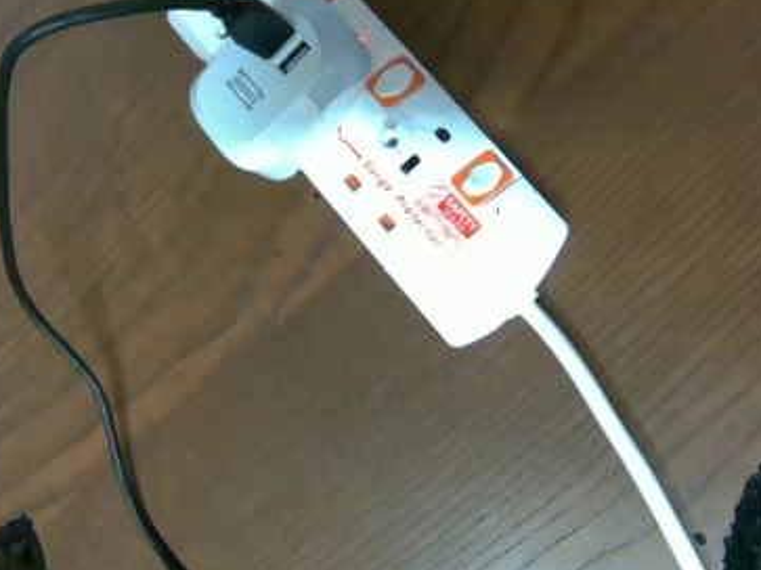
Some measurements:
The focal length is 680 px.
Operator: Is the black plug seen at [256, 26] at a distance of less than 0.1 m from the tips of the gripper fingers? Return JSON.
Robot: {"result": false}
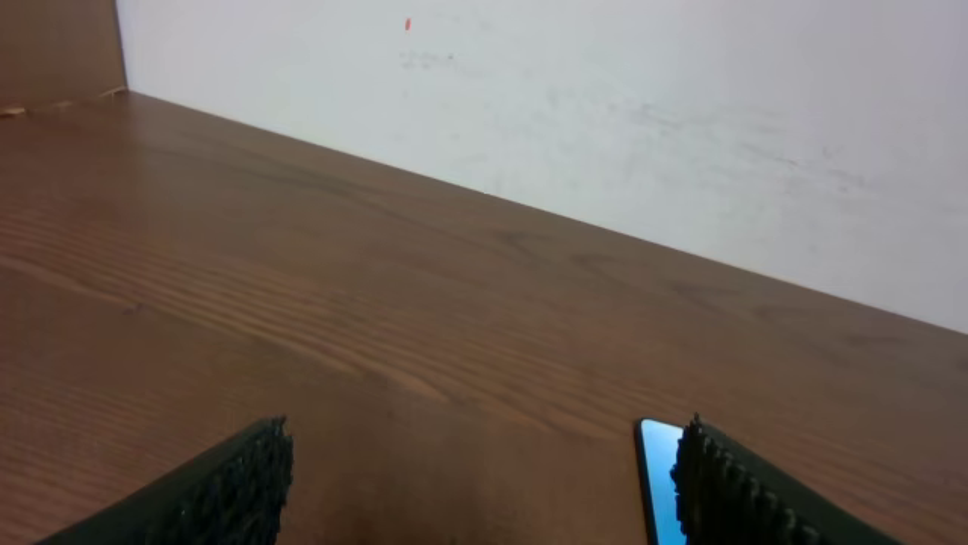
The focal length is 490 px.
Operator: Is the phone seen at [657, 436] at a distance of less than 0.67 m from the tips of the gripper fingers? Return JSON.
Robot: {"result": true}
